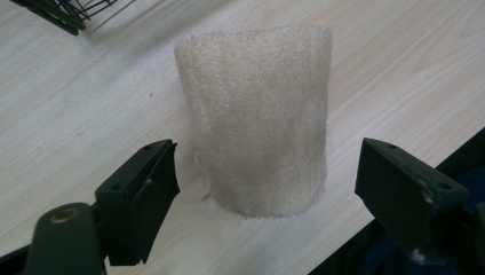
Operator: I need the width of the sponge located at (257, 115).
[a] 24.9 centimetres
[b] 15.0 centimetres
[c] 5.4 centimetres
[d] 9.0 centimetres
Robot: [c] 5.4 centimetres
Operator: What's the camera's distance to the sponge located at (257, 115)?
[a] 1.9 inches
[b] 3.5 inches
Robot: [b] 3.5 inches
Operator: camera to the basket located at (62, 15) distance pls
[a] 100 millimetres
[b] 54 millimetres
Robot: [a] 100 millimetres
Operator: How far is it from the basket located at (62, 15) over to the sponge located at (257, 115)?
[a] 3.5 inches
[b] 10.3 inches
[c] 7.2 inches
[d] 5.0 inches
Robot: [a] 3.5 inches
